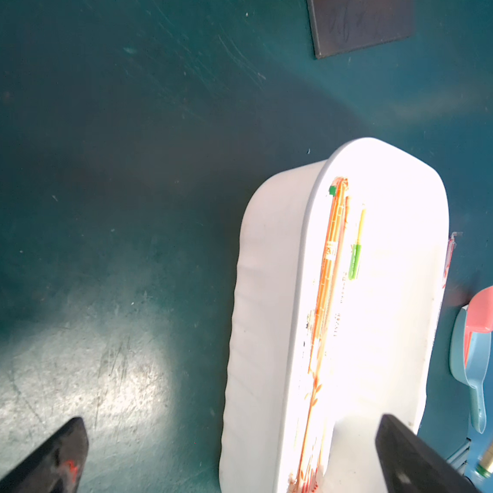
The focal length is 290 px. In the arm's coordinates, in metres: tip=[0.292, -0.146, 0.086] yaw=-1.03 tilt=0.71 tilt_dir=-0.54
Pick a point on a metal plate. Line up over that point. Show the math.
Metal plate: at (360, 5)
Going straight down, the gripper lands at: (151, 330)
Error right in the image ≈ 0.162 m
Error up in the image ≈ 0.193 m
Image right, in the arm's axes = (cos(yaw), sin(yaw)) = (cos(-1.03), sin(-1.03)) = (0.515, -0.857)
Image up, in the arm's axes = (-sin(yaw), cos(yaw)) = (0.857, 0.515)
Move = error right × image right + error up × image up = 0.162 × (0.515, -0.857) + 0.193 × (0.857, 0.515) = (0.249, -0.039) m
Target = tip + move = (0.292, -0.146) + (0.249, -0.039) = (0.541, -0.185) m
Distance to move = √(0.249² + (-0.039)²) = 0.252 m
Already lined up (within 0.02 m)? 0.252 ≥ 0.02, so no
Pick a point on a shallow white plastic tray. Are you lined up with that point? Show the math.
Shallow white plastic tray: at (386, 335)
Going straight down, the gripper lands at: (151, 330)
Error right in the image ≈ 0.186 m
Error up in the image ≈ -0.043 m
Image right, in the arm's axes = (cos(yaw), sin(yaw)) = (cos(-1.03), sin(-1.03)) = (0.515, -0.857)
Image up, in the arm's axes = (-sin(yaw), cos(yaw)) = (0.857, 0.515)
Move = error right × image right + error up × image up = 0.186 × (0.515, -0.857) + (-0.043) × (0.857, 0.515) = (0.059, -0.182) m
Target = tip + move = (0.292, -0.146) + (0.059, -0.182) = (0.351, -0.328) m
Distance to move = √(0.059² + (-0.182)²) = 0.191 m
Lined up (within 0.02 m)? 0.191 ≥ 0.02, so no
